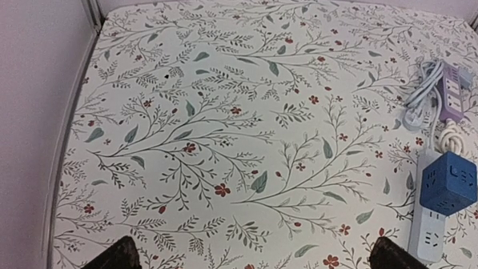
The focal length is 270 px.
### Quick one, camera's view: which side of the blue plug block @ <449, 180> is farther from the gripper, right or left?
Right

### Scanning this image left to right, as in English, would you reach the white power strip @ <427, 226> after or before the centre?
After

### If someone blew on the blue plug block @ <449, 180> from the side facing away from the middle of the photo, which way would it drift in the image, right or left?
Left

